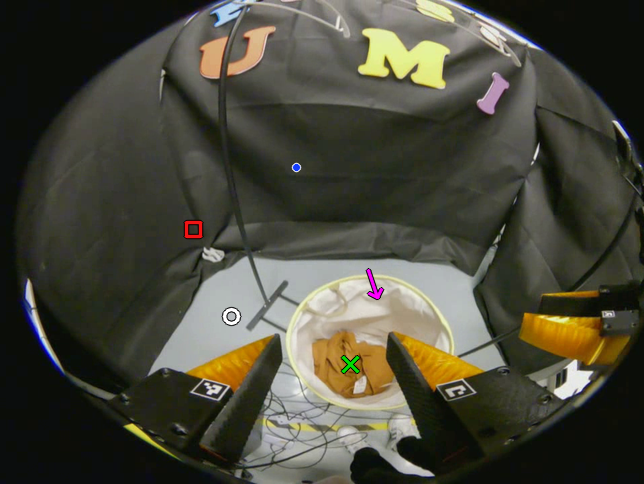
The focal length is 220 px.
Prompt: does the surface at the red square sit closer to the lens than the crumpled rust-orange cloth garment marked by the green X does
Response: nope

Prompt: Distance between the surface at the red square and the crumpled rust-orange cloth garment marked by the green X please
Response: 94.8 cm

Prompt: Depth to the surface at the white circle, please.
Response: 95.1 cm

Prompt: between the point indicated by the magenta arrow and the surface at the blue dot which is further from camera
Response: the surface at the blue dot

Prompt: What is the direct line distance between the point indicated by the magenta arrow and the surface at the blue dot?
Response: 60.2 cm

